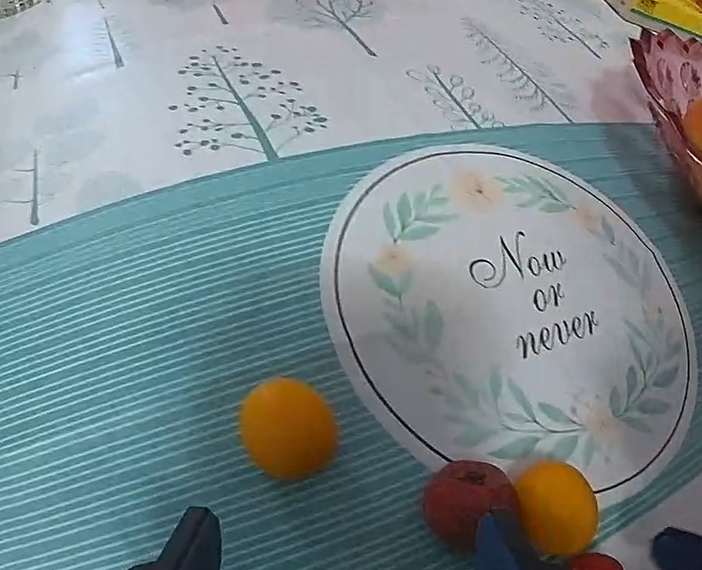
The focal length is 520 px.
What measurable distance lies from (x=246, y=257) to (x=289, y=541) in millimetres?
125

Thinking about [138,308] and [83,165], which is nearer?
[138,308]

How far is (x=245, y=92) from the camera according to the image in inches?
11.79

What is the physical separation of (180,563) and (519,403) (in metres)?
0.161

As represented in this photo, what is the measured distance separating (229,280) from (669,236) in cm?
26.5

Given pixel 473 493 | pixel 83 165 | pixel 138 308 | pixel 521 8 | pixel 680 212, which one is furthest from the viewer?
pixel 521 8

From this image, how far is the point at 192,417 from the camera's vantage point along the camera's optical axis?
18.8 cm

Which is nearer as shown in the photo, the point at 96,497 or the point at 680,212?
the point at 96,497

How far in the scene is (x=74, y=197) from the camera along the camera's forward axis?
0.242m

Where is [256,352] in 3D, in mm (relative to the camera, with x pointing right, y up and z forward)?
(-38, -27, 206)

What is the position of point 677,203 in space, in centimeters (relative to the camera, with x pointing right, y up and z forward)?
(22.5, 6.7, 30.8)

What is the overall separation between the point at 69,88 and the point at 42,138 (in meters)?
0.052

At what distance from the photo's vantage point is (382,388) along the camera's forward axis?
20.4cm

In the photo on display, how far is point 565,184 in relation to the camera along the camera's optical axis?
0.292 m

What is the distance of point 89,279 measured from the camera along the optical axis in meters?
0.216

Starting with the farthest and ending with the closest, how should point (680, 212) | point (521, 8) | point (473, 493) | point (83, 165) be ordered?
1. point (521, 8)
2. point (680, 212)
3. point (83, 165)
4. point (473, 493)

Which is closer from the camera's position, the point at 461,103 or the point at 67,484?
the point at 67,484

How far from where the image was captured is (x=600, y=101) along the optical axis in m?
0.361

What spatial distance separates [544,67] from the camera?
372mm

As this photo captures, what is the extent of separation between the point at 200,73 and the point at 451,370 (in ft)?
0.798

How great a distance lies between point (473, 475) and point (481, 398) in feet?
0.159

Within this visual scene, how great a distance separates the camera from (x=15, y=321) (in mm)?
200

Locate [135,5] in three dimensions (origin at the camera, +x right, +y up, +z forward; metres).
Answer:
(-0.175, 0.246, 0.366)
